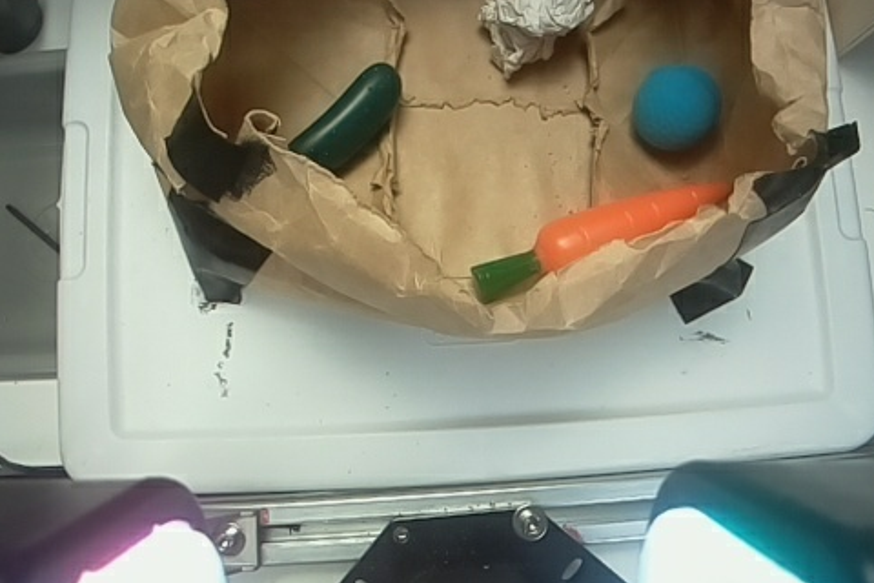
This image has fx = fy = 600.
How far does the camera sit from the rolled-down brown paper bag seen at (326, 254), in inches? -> approx. 7.1 inches
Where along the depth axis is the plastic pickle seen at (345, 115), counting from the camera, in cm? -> approx. 27.5 centimetres
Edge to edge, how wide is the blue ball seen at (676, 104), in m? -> approx. 0.038 metres
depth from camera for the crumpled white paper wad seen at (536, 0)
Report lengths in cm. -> approx. 26.1 centimetres
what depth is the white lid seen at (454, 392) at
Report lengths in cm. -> approx. 28.6 centimetres
